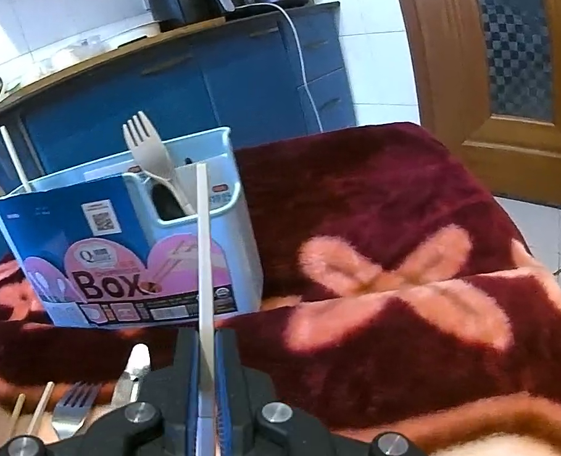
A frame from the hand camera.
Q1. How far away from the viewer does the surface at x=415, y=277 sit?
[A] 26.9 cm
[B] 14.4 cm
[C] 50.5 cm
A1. A

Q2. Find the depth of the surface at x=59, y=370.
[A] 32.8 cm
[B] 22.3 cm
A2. B

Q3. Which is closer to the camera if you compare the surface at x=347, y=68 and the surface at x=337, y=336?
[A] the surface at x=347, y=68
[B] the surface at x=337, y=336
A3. B

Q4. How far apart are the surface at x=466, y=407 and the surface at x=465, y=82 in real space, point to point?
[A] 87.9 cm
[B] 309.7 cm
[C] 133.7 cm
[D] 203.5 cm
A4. C

